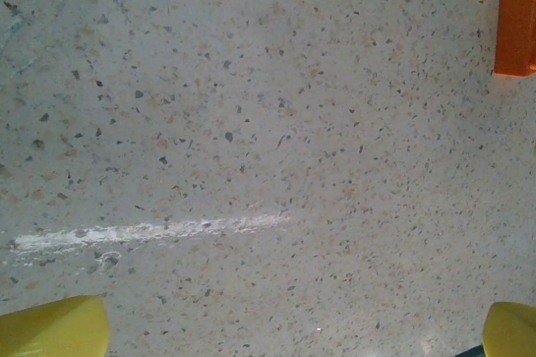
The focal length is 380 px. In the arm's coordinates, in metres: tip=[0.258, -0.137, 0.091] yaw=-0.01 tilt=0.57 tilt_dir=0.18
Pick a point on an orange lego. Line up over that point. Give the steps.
Orange lego: at (532, 20)
Spot straight below the gripper: (189, 201)
Offset right in the picture ≈ 0.188 m
Offset up in the picture ≈ 0.071 m
Picture right, in the arm's axes = (cos(yaw), sin(yaw)) = (cos(-0.01), sin(-0.01)) = (1.000, -0.010)
Picture up, in the arm's axes = (-sin(yaw), cos(yaw)) = (0.010, 1.000)
Move = offset right * picture right + offset up * picture up = 0.188 * (1.000, -0.010) + 0.071 * (0.010, 1.000) = (0.189, 0.069) m
New position = tip + move = (0.258, -0.137) + (0.189, 0.069) = (0.447, -0.068) m
Length of the move = sqrt(0.189^2 + 0.069^2) = 0.201 m
Lined up to begin with (within 0.02 m)? 0.201 >= 0.02, so no
